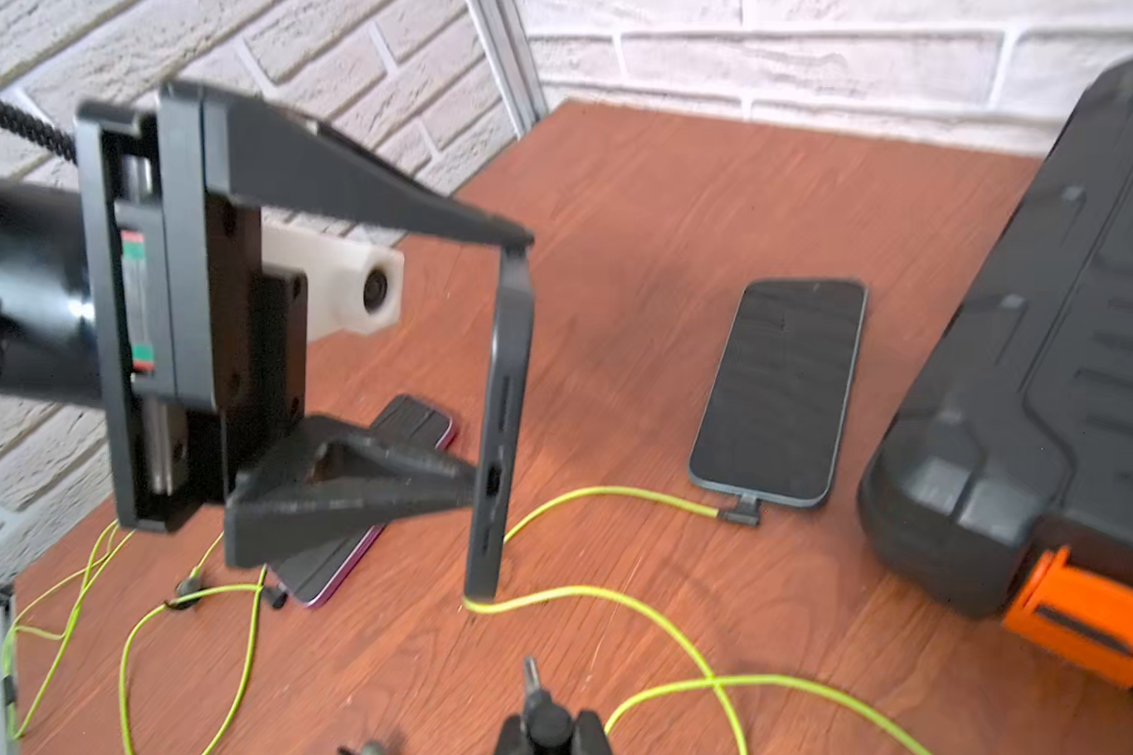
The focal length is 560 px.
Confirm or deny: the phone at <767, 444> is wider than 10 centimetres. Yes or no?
No

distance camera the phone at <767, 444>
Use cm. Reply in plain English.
About 28.9 centimetres from the camera.

